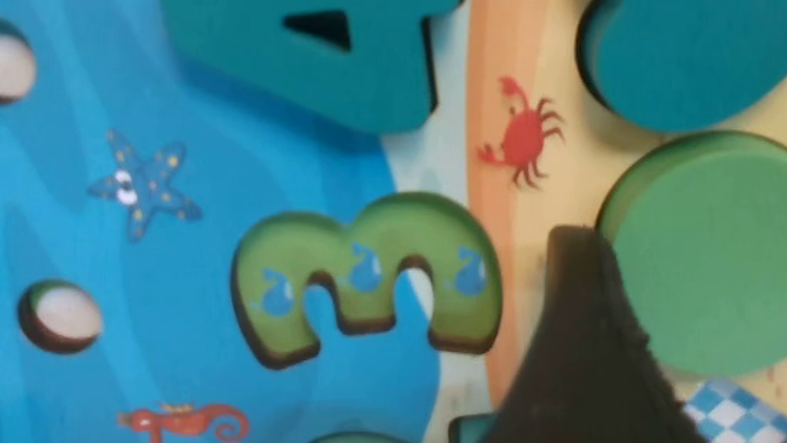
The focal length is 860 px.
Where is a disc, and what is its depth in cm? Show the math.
Pixel: (726, 251)
Edges: (683, 137), (783, 359)
Size in pixels = √((783 - 683)² + (359 - 137)²) = 243 px
True size ≈ 3.4 cm
Distance = focal length × true size / size in pixels = 860 × 3.4 / 243 = 12.0 cm
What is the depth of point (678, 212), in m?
0.12
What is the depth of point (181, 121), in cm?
11.8
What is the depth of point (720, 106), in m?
0.11
